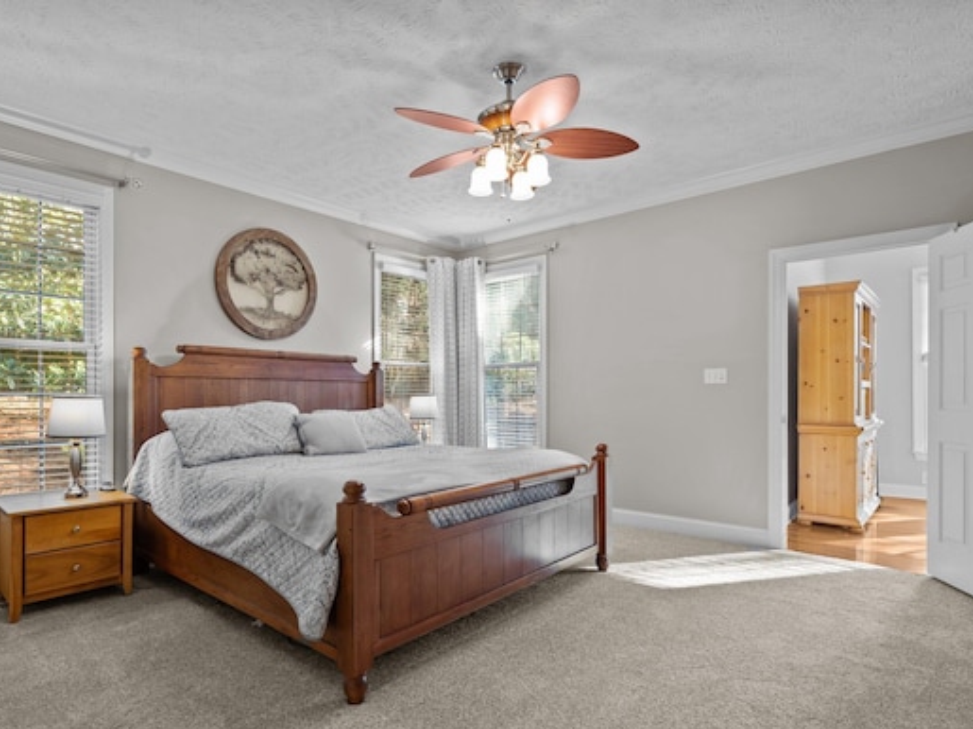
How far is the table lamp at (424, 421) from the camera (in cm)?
497.3
